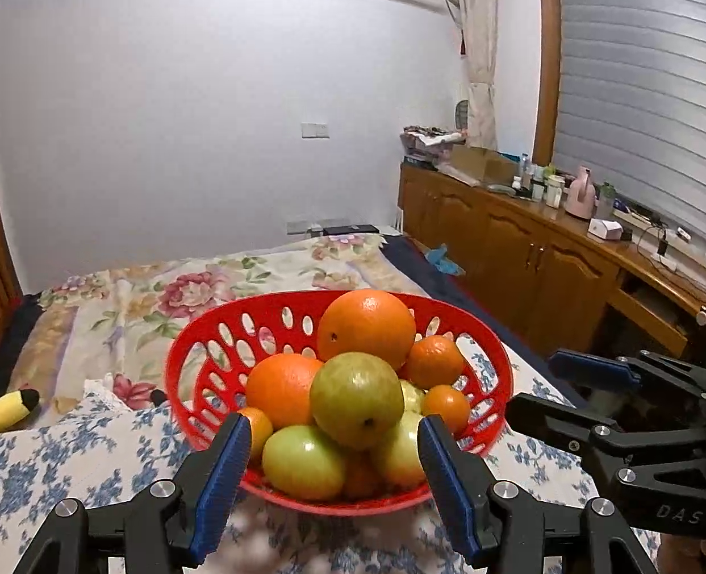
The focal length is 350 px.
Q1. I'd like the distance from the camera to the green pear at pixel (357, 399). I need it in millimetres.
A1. approx. 186 millimeters

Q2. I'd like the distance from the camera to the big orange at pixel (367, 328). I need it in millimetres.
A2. approx. 263 millimeters

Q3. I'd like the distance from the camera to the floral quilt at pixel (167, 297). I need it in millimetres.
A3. approx. 968 millimeters

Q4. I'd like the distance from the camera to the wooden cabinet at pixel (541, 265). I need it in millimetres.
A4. approx. 1327 millimeters

